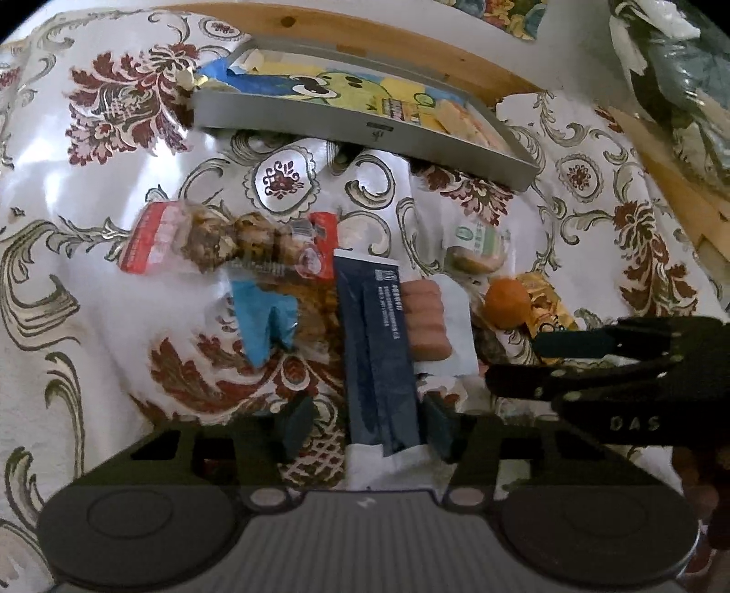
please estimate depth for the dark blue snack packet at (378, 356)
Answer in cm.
17.0 centimetres
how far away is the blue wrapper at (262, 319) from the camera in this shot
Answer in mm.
176 millimetres
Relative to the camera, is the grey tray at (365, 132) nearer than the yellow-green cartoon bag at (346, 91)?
Yes
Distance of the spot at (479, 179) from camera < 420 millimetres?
Yes
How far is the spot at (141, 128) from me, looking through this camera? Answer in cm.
19.7 centimetres
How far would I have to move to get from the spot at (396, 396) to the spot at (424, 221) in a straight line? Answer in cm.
17.2 centimetres
